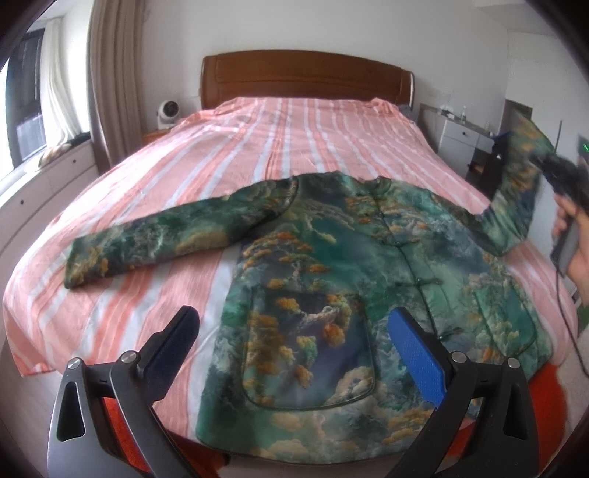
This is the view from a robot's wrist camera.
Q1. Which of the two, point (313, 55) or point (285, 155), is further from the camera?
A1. Point (313, 55) sits farther back.

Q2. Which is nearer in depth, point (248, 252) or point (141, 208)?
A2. Point (248, 252).

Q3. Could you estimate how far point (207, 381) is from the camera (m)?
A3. Around 0.186 m.

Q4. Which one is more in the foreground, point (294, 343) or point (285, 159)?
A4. I'd say point (294, 343).

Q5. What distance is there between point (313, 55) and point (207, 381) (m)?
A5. 2.034 m or so.

